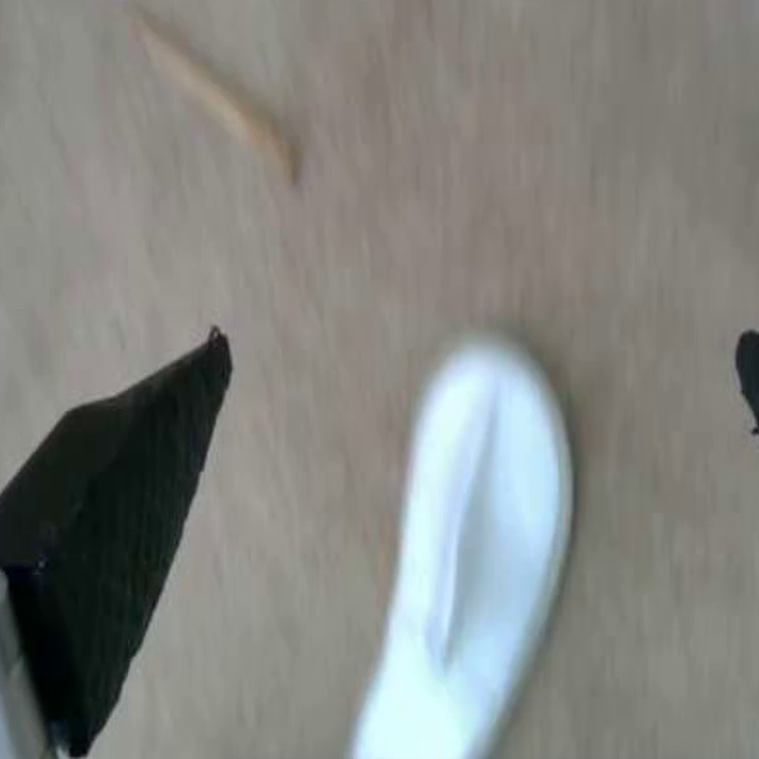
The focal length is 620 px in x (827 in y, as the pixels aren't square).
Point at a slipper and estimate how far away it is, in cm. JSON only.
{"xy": [488, 495], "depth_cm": 33.8}
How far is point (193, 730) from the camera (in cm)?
53.6
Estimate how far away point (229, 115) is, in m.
0.488
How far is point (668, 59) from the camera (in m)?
0.308
